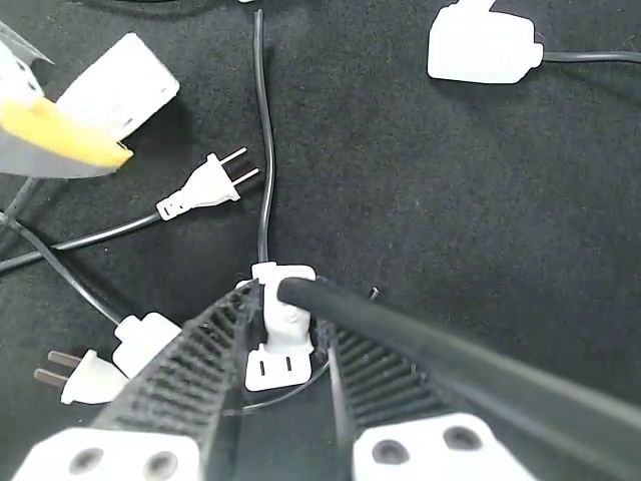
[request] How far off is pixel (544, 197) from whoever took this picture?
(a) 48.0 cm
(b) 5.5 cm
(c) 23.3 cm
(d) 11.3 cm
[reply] c
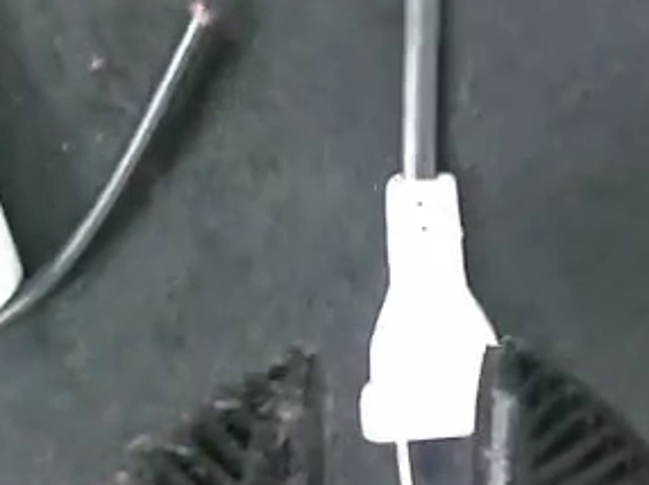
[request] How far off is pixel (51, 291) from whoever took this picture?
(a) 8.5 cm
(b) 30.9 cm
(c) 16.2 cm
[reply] c
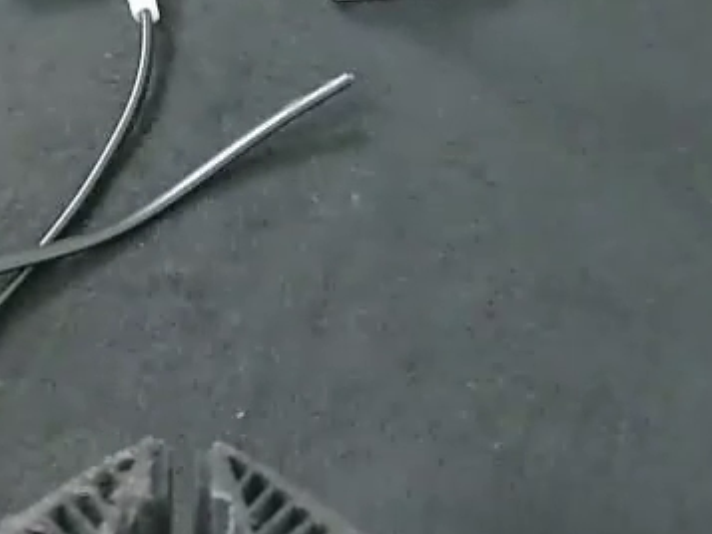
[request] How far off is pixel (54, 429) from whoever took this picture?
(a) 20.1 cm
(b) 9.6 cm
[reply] a
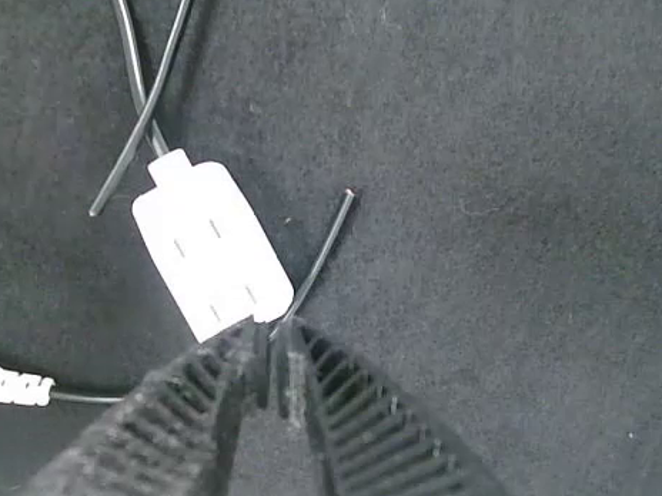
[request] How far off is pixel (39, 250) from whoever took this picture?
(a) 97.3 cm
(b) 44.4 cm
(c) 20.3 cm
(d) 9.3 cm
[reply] c
